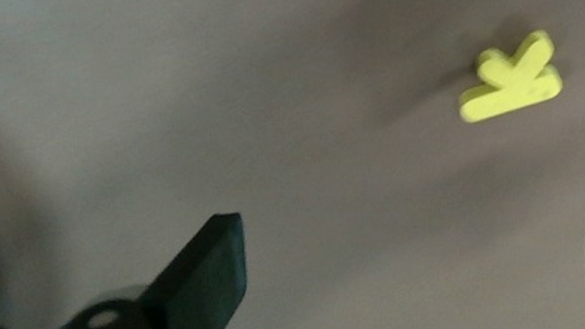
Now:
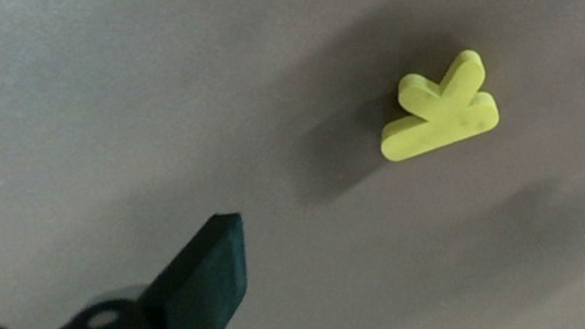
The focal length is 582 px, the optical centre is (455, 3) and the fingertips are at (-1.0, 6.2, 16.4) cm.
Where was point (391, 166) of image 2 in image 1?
[467, 124]
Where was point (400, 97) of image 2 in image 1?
[480, 69]
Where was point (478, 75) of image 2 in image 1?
[547, 52]
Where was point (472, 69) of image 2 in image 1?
[542, 47]
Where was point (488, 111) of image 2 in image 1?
[552, 82]
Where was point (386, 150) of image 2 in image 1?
[465, 112]
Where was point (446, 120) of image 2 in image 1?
[517, 88]
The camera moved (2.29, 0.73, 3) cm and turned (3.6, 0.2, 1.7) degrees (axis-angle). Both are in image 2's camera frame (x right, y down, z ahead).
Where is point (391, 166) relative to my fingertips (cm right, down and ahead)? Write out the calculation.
In image 1: (467, 124)
Lens distortion: small
Without the rotation = (467, 124) rotated by (-3.6, -0.2, -1.7) degrees = (469, 162)
Disparity in x = 469 - 391 = 78 px
Pixels from centre = 469 - 455 = 14 px
Depth = (focal length * move right - pixels from centre * move ahead) / disparity = (582 * 2.29 - 14 * 3) / 78 = (1332.78 - 42) / 78 = 1290.78 / 78 = 16.5 cm
Right of the camera = (x - centre x) * depth / focal length = (391 - 455) * 16.5 / 582 = -1.8 cm
Down from the camera = (y - centre y) * depth / focal length = (166 - 3) * 16.5 / 582 = 4.6 cm
Offset = (right, down, depth) - fingertips = (-1.8, 4.6, 16.5) - (-1.0, 6.2, 16.4) = (-0.8, -1.6, 0.1) cm
Would closing now pinch that exact spot? maybe
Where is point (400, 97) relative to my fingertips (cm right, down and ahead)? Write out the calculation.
In image 1: (480, 69)
Lens distortion: small
Without the rotation = (480, 69) rotated by (-3.6, -0.2, -1.7) degrees = (481, 106)
Disparity in x = 481 - 400 = 81 px
Pixels from centre = 481 - 455 = 26 px
Depth = (focal length * move right - pixels from centre * move ahead) / disparity = (582 * 2.29 - 26 * 3) / 81 = (1332.78 - 78) / 81 = 1254.78 / 81 = 15.5 cm
Right of the camera = (x - centre x) * depth / focal length = (400 - 455) * 15.5 / 582 = -1.5 cm
Down from the camera = (y - centre y) * depth / focal length = (97 - 3) * 15.5 / 582 = 2.5 cm
Offset = (right, down, depth) - fingertips = (-1.5, 2.5, 15.5) - (-1.0, 6.2, 16.4) = (-0.5, -3.7, -0.9) cm
Would closing now pinch that exact spot? no
